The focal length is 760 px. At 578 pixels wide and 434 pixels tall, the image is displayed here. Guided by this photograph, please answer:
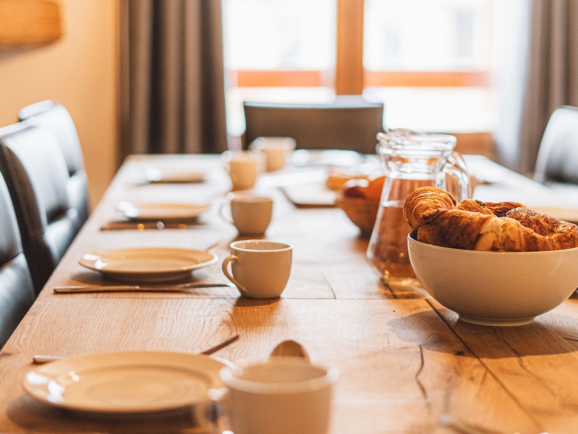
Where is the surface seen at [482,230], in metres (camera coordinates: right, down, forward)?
(0.20, 0.01, 0.78)

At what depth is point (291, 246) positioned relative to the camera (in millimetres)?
976

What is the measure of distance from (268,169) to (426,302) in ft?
4.47

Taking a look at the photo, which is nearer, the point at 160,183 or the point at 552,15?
the point at 160,183

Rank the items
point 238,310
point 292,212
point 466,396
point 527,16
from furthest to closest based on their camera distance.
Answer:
point 527,16 > point 292,212 > point 238,310 > point 466,396

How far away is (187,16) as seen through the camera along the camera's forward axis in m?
3.19

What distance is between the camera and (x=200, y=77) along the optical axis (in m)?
3.28

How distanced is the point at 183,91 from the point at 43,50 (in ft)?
1.99

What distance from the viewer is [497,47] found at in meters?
3.63

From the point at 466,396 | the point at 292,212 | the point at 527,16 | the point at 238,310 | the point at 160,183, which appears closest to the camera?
the point at 466,396

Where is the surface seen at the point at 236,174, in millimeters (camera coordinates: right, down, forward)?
(-130, -105, 1885)

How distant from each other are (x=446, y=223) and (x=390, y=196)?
287 millimetres

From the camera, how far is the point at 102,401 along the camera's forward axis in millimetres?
603

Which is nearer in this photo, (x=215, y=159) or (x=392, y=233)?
(x=392, y=233)

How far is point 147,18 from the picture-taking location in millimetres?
3181

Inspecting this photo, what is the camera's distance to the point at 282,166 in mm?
2293

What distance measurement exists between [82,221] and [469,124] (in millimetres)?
2352

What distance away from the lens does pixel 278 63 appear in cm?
365

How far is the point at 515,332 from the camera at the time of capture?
824 mm

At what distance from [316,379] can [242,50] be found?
10.6ft

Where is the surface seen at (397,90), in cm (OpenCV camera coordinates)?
(54, -63, 376)

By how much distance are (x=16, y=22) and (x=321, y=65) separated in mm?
1466

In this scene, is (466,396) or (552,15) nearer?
(466,396)
